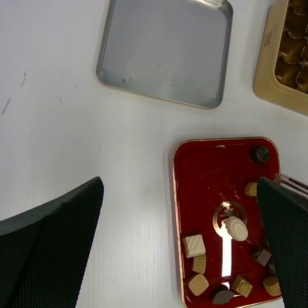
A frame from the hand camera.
Where does the gold tin at (266,70) sit, left or right, with respect to the gripper?
[A] right [B] left
A
Which direction and how far sideways to align the fingertips with the chocolate at (194,245)? Answer in m.
Right 0.015 m.
How far must you still advance to be level with the gold tin at (266,70)?
[A] 0.175 m [B] 0.253 m [C] 0.367 m
B
